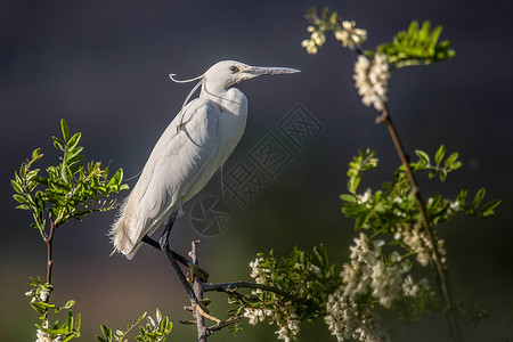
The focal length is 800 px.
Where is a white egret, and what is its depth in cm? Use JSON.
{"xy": [187, 159], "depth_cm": 130.0}
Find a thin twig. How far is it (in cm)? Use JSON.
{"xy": [255, 286], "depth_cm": 111.3}
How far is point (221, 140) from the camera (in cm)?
132.3
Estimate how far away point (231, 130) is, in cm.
131.9
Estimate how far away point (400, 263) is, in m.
0.957
